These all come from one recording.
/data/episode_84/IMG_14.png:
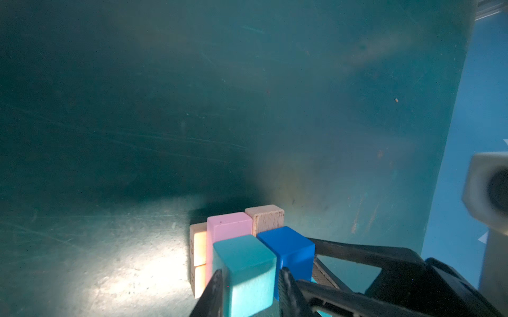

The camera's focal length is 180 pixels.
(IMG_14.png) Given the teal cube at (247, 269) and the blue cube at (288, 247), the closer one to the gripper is the teal cube.
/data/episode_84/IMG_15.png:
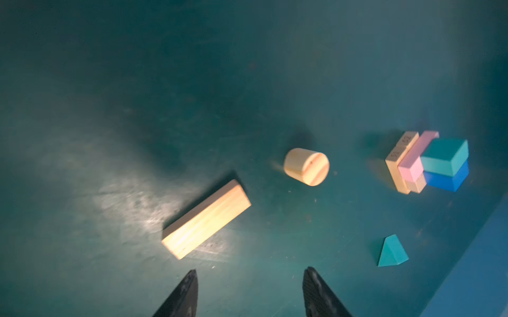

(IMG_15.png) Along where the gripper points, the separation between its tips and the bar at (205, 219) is 0.054 metres.
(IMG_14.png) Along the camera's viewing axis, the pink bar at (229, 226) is 0.117 metres out.
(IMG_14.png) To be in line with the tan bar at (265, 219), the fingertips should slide 0.012 metres to the right.
